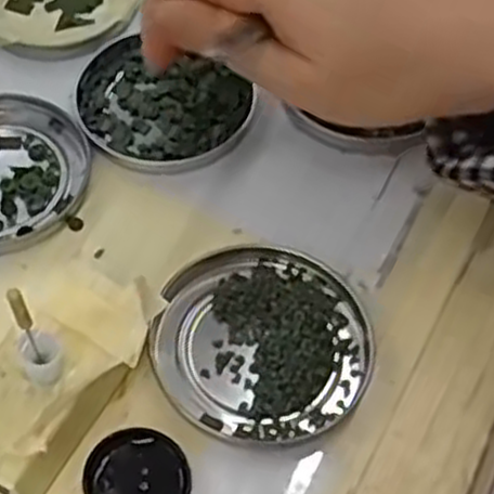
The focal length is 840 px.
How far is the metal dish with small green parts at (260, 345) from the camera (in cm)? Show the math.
Edges: (148, 345), (374, 345)
Physical size ≈ 8.3 cm
Apparent size = 374 - 148 = 226 px
Depth = focal length × physical size / apparent size = 840 × 8.3 / 226 = 30.8 cm
